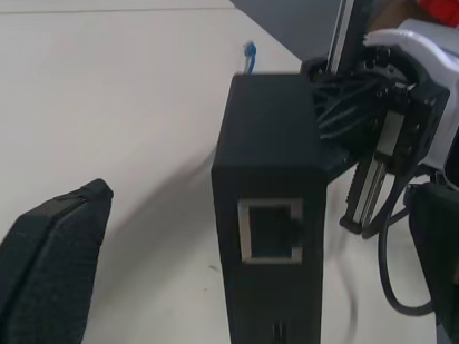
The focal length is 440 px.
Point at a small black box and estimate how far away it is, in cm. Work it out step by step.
Pixel: (269, 175)
Opposite edges: (216, 225), (323, 225)
Size in pixels = 323 - 216 = 107 px
Actual size ≈ 2.2 cm
Distance = focal length × actual size / size in pixels = 440 × 2.2 / 107 = 9.0 cm
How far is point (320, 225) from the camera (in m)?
0.09
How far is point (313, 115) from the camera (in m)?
0.11
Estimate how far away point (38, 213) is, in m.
0.08
